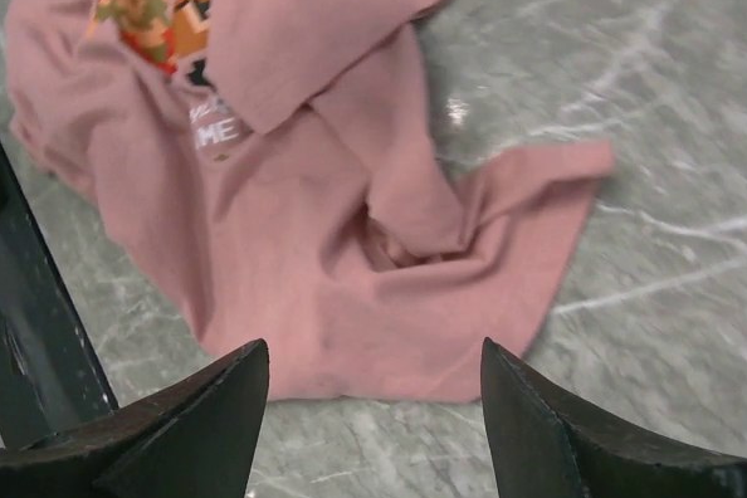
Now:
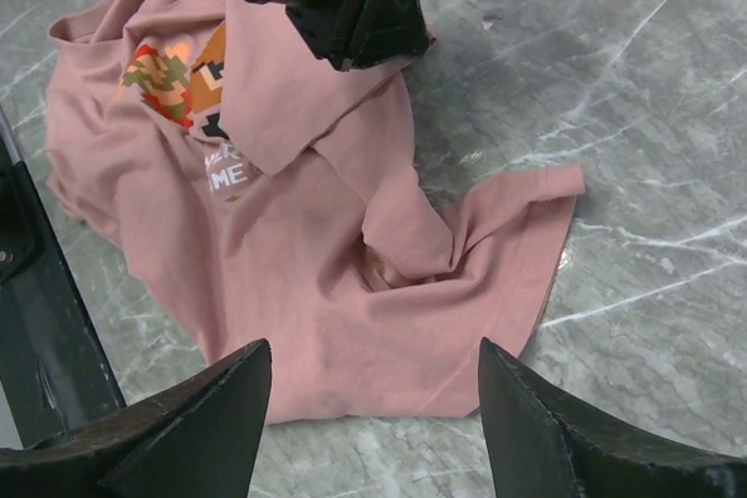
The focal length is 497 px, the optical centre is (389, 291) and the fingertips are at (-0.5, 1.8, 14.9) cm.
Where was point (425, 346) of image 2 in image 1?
[431, 329]
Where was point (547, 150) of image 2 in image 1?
[569, 122]
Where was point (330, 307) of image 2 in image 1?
[330, 284]
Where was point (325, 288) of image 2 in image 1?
[325, 264]
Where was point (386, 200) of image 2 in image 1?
[395, 170]
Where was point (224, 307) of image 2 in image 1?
[211, 276]
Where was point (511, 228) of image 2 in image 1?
[527, 206]
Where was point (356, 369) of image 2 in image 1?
[357, 350]
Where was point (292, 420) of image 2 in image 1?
[285, 399]
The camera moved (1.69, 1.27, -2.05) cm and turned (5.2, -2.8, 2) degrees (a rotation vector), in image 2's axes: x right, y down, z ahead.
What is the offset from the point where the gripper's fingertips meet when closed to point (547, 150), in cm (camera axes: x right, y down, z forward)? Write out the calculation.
Same point in image 1: (569, 122)
Lens distortion: small
Corrected for the turn = (569, 122) rotated by (-5.2, 2.8, -2) degrees = (586, 162)
Disparity in x = 586 - 547 = 39 px
Pixels from centre = 586 - 389 = 197 px
Depth = (focal length * move right - pixels from centre * move ahead) / disparity = (497 * 1.69 - 197 * (-2.05)) / 39 = (839.93 - (-403.85)) / 39 = 1243.78 / 39 = 31.9 cm
Right of the camera = (x - centre x) * depth / focal length = (547 - 389) * 31.9 / 497 = 10.1 cm
Down from the camera = (y - centre y) * depth / focal length = (150 - 291) * 31.9 / 497 = -9.1 cm
From the fingertips = (right, down, depth) - fingertips = (10.1, -9.1, 31.9) - (-0.5, 1.8, 14.9) = (10.6, -10.9, 17.0) cm
Would closing now pinch that exact spot? no
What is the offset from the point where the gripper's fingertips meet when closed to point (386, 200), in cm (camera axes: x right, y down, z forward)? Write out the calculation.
Same point in image 1: (395, 170)
Lens distortion: small
Corrected for the turn = (395, 170) rotated by (-5.2, 2.8, -2) degrees = (416, 216)
Disparity in x = 416 - 386 = 30 px
Pixels from centre = 416 - 389 = 27 px
Depth = (focal length * move right - pixels from centre * move ahead) / disparity = (497 * 1.69 - 27 * (-2.05)) / 30 = (839.93 - (-55.35)) / 30 = 895.28 / 30 = 29.8 cm
Right of the camera = (x - centre x) * depth / focal length = (386 - 389) * 29.8 / 497 = -0.2 cm
Down from the camera = (y - centre y) * depth / focal length = (200 - 291) * 29.8 / 497 = -5.5 cm
From the fingertips = (right, down, depth) - fingertips = (-0.2, -5.5, 29.8) - (-0.5, 1.8, 14.9) = (0.3, -7.3, 14.9) cm
Would closing now pinch that exact spot? no
